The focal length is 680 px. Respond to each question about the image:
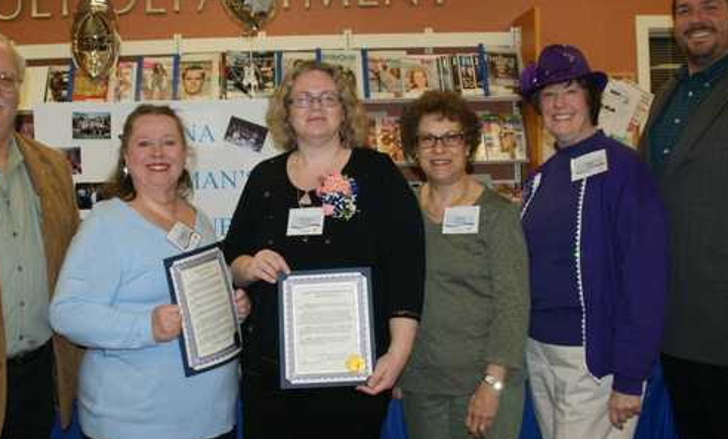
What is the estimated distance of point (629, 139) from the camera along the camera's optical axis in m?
5.35

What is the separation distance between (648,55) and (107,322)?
535 cm

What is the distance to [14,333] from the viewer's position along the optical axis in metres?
2.08

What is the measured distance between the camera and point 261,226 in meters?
2.04

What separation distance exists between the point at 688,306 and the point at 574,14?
4.05 meters

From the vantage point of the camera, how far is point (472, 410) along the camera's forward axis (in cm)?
209

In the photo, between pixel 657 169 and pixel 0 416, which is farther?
pixel 657 169

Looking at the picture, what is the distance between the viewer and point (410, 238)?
6.57 feet

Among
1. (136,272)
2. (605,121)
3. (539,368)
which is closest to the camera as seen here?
(136,272)

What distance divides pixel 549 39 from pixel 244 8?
3041 millimetres

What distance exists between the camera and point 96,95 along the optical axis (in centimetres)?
467

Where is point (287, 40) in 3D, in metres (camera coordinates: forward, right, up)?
(5.08, -0.57, 1.35)

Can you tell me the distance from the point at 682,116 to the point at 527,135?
2.86 metres

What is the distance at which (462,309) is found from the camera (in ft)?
7.00

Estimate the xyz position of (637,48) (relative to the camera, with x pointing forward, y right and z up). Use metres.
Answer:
(5.77, 2.30, 1.45)

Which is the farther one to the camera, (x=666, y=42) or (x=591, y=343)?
(x=666, y=42)

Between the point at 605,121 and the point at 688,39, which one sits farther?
the point at 605,121

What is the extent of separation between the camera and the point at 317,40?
5113mm

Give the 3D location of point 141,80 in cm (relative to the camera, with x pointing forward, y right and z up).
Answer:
(486, -162, 101)

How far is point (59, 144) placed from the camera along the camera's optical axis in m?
3.65

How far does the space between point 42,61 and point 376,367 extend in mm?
4864

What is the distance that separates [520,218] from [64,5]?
4729mm

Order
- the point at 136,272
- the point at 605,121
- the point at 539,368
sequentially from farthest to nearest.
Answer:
1. the point at 605,121
2. the point at 539,368
3. the point at 136,272
